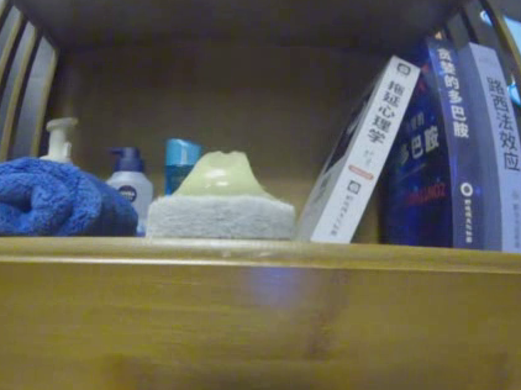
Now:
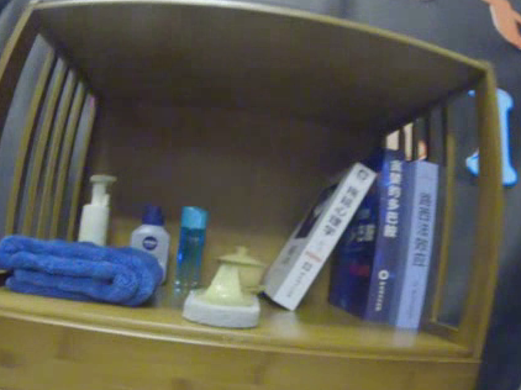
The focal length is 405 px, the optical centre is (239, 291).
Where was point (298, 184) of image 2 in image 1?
[320, 115]
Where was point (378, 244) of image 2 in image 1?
[449, 149]
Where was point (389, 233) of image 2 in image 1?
[460, 133]
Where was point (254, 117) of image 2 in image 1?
[251, 47]
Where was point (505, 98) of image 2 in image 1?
out of view
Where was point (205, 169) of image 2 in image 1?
[197, 108]
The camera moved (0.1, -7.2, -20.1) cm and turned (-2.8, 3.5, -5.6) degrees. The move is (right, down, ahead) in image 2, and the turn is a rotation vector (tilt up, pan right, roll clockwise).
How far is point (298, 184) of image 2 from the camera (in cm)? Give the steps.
In image 1: (320, 115)
Lens distortion: too large to triangulate
Depth ≈ 69.6 cm
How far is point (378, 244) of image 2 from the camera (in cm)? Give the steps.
In image 1: (449, 149)
Lens distortion: too large to triangulate
Depth ≈ 51.8 cm
